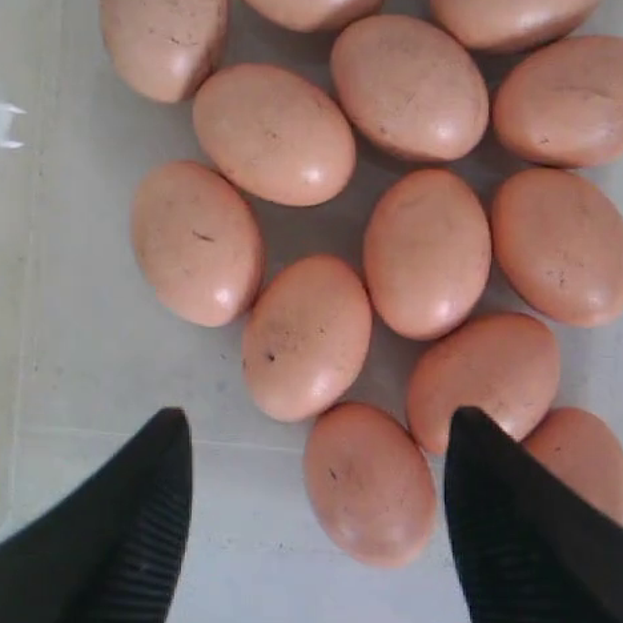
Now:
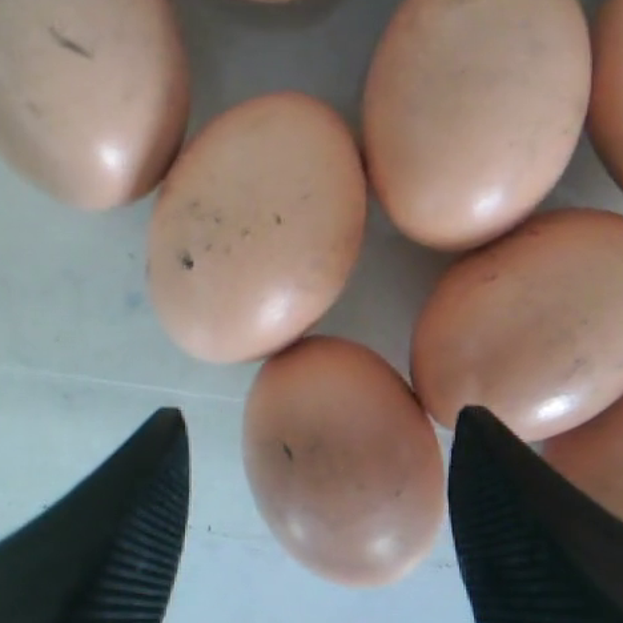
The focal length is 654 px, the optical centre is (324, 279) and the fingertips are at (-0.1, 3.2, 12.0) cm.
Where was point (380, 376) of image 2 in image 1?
[387, 423]
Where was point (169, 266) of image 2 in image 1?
[260, 361]
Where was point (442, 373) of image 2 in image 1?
[424, 418]
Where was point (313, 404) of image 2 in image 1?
[347, 442]
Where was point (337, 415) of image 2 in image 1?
[362, 449]
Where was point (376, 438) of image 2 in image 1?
[386, 462]
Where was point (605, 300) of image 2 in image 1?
[512, 365]
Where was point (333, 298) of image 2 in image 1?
[356, 375]
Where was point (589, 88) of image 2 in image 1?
[490, 243]
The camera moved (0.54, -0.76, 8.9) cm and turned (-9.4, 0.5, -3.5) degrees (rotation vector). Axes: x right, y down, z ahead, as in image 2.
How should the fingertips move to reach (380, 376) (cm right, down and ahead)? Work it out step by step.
Match in image 1: (387, 423)
Lens distortion: small
Without the rotation = (387, 423) rotated by (9.4, -0.5, 3.5) degrees = (374, 317)
Shift in y = 317 − 376 = -59 px
Pixels from centre = 317 − 279 = 38 px
Depth = (focal length × move down − pixels from centre × move ahead) ÷ shift = (654 × (-0.76) − 38 × 8.9) ÷ (-59) = (-497.04 − 338.2) ÷ (-59) = -835.24 ÷ (-59) = 14.2 cm
Right of the camera = (x − centre x) × depth ÷ focal length = (380 − 324) × 14.2 ÷ 654 = 1.2 cm
Down from the camera = (y − centre y) × depth ÷ focal length = (376 − 279) × 14.2 ÷ 654 = 2.1 cm
Offset = (right, down, depth) − fingertips = (1.2, 2.1, 14.2) − (-0.1, 3.2, 12.0) = (1.3, -1.1, 2.2) cm
If I closed now, would that point be between the fingertips? no
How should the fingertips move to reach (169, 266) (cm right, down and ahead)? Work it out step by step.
Match in image 1: (260, 361)
Lens distortion: small
Without the rotation = (260, 361) rotated by (9.4, -0.5, 3.5) degrees = (253, 249)
Shift in x = 253 − 169 = 84 px
Pixels from centre = 253 − 324 = -71 px
Depth = (focal length × move right − pixels from centre × move ahead) ÷ shift = (654 × 0.54 − (-71) × 8.9) ÷ 84 = (353.16 − (-631.9)) ÷ 84 = 985.06 ÷ 84 = 11.7 cm
Right of the camera = (x − centre x) × depth ÷ focal length = (169 − 324) × 11.7 ÷ 654 = -2.8 cm
Down from the camera = (y − centre y) × depth ÷ focal length = (266 − 279) × 11.7 ÷ 654 = -0.2 cm
Offset = (right, down, depth) − fingertips = (-2.8, -0.2, 11.7) − (-0.1, 3.2, 12.0) = (-2.7, -3.4, -0.3) cm
If I closed now, would that point be between the fingertips? no
